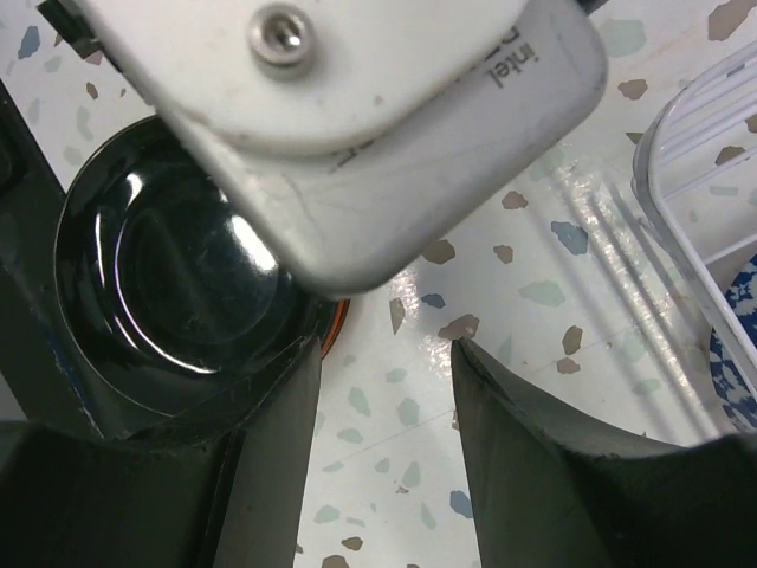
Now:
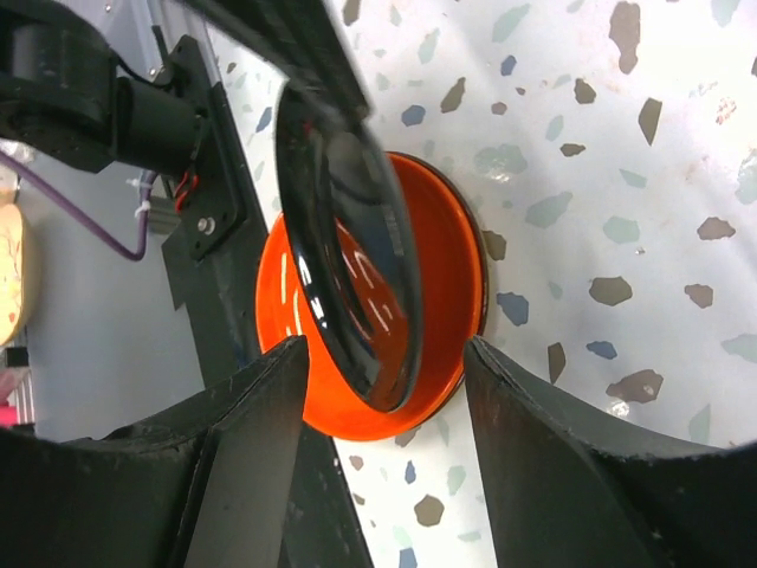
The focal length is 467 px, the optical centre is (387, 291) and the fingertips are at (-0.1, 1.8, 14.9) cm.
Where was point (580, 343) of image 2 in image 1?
[416, 297]
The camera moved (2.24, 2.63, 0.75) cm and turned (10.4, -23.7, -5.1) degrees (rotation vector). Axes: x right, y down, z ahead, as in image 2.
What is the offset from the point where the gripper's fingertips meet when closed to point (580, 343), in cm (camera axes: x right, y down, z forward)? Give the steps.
Match in image 1: (416, 297)
Lens distortion: small
With the camera's turn undone = (416, 297) rotated by (-10.4, 23.7, 5.1) degrees = (626, 403)
Parallax in y = 403 - 343 = 60 px
Pixels from centre = 403 - 291 = 112 px
Depth = (focal length * move down - pixels from centre * move ahead) / parallax = (467 * 2.63 - 112 * 0.75) / 60 = (1228.21 - 84) / 60 = 1144.21 / 60 = 19.1 cm
Right of the camera = (x - centre x) * depth / focal length = (580 - 387) * 19.1 / 467 = 7.9 cm
Down from the camera = (y - centre y) * depth / focal length = (343 - 291) * 19.1 / 467 = 2.1 cm
From the fingertips = (right, down, depth) - fingertips = (7.9, 2.1, 19.1) - (-0.1, 1.8, 14.9) = (8.0, 0.3, 4.2) cm
If I closed now, would that point be between the fingertips? no
